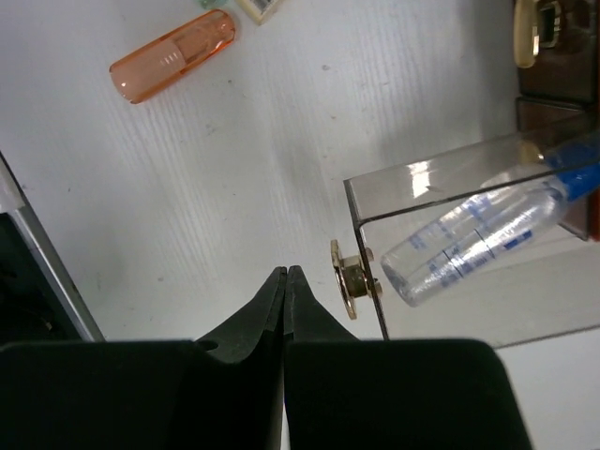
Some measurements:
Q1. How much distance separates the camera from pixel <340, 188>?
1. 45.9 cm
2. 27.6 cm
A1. 2.

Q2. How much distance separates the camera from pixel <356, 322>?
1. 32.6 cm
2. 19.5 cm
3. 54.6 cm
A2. 1.

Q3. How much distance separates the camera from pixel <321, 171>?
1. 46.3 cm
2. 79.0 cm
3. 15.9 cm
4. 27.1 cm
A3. 4.

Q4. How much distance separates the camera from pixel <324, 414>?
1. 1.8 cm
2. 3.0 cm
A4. 2.

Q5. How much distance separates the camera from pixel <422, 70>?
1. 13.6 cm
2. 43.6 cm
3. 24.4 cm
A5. 3.

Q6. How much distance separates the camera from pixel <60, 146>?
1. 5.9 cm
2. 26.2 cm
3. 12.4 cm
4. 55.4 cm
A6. 2.

